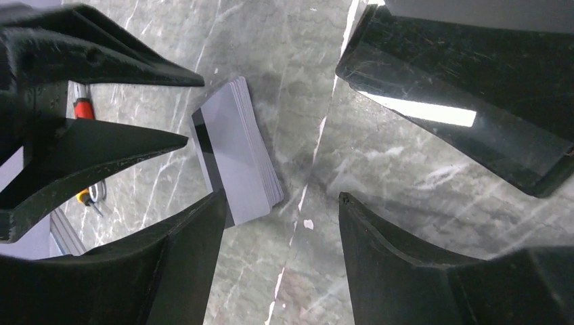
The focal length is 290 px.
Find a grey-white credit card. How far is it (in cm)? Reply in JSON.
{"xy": [235, 164], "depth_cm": 18.9}
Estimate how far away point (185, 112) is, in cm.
24.4
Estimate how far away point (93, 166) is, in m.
0.166
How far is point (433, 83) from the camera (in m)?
0.114
